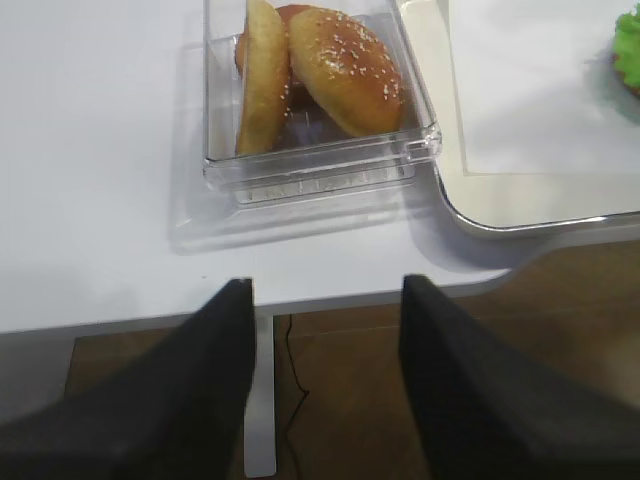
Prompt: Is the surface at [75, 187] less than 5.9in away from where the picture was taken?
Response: No

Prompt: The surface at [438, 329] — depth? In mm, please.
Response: About 90mm

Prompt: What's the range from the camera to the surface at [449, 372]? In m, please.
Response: About 0.08m

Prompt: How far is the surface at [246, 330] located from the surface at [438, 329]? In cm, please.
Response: About 4cm

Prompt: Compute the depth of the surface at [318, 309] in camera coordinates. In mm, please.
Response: About 254mm

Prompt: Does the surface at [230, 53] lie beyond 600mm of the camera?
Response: No

